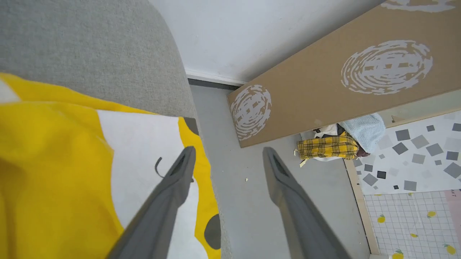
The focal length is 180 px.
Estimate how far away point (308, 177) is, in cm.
114.2
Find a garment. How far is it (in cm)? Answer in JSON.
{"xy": [54, 162], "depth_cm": 9.7}
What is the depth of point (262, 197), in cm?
75.4
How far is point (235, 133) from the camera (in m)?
0.763
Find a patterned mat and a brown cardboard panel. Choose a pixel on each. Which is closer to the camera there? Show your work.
Patterned mat: at (414, 216), depth: about 126.7 cm
Brown cardboard panel: at (342, 72), depth: about 44.6 cm
Compare the depths: 44.6 < 126.7
Closer: brown cardboard panel
